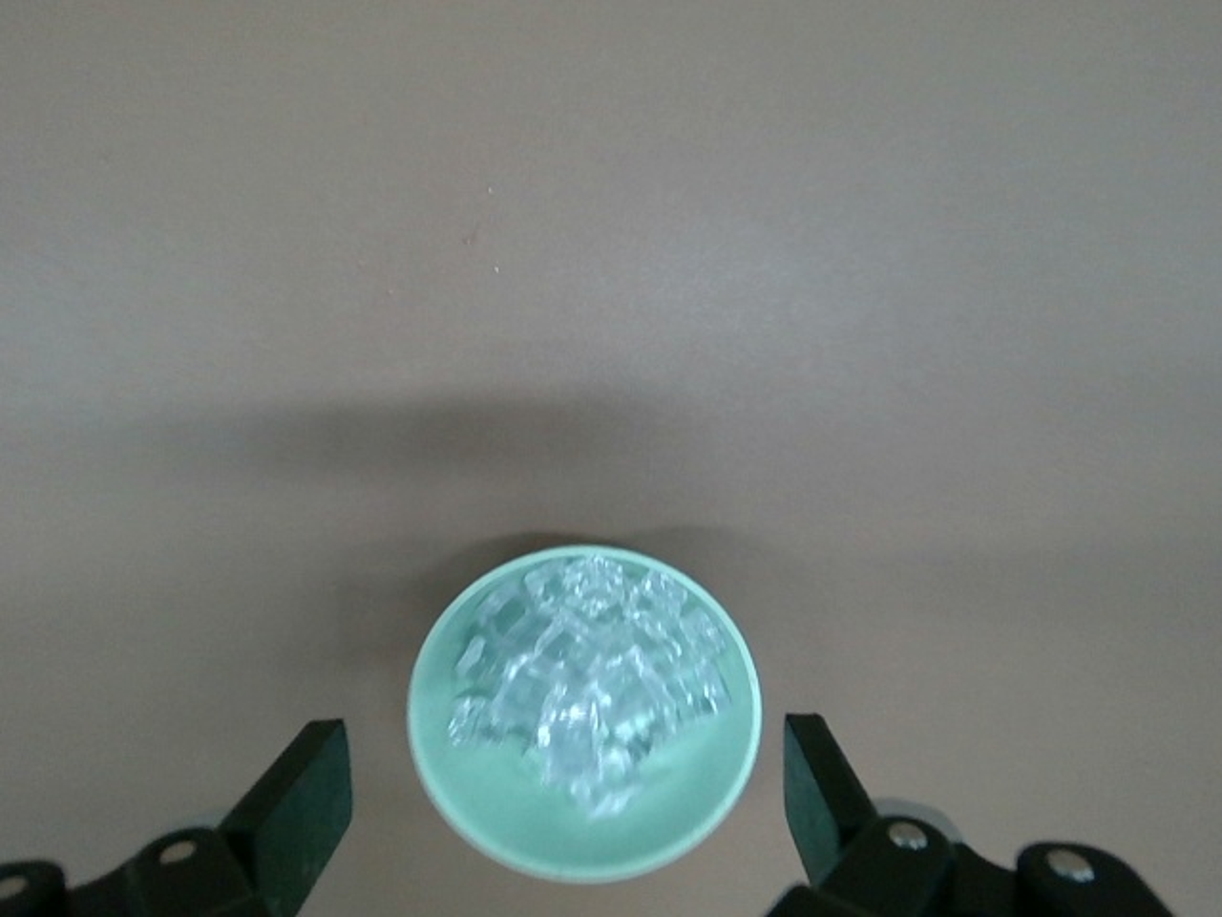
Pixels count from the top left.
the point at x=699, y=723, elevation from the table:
3.1 cm
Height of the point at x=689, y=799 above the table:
4.1 cm
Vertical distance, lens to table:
31.8 cm
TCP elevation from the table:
16.3 cm
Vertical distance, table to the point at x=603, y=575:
3.4 cm
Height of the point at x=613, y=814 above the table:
3.0 cm
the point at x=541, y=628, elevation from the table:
3.1 cm
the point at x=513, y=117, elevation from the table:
0.0 cm
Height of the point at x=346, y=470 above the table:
0.0 cm
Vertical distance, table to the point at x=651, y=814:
3.6 cm
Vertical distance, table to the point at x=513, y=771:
2.8 cm
